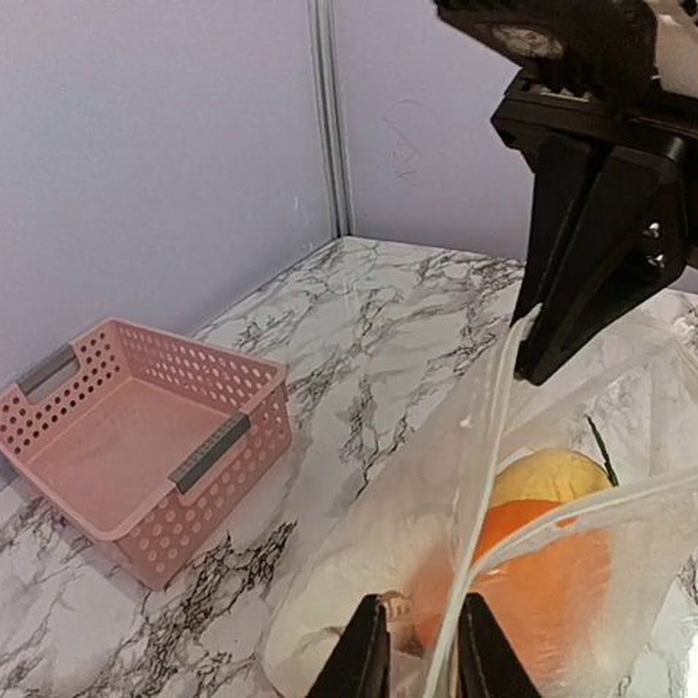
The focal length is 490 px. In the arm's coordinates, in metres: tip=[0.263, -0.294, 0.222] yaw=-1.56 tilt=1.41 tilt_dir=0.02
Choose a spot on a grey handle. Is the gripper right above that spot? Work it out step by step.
Grey handle: pixel (194, 468)
Going straight down, the gripper lands: below the image
Gap right in the image ≈ -0.163 m
Gap up in the image ≈ 0.167 m
Image right, in the arm's axes = (cos(yaw), sin(yaw)) = (cos(-1.56), sin(-1.56)) = (0.011, -1.000)
Image up, in the arm's axes = (-sin(yaw), cos(yaw)) = (1.000, 0.011)
Move = gap right * image right + gap up * image up = -0.163 * (0.011, -1.000) + 0.167 * (1.000, 0.011) = (0.165, 0.165) m
Target = tip + move = (0.263, -0.294) + (0.165, 0.165) = (0.428, -0.129) m
Distance to move = sqrt(0.165^2 + 0.165^2) = 0.233 m
Lined up (within 0.02 m)? 0.233 >= 0.02, so no
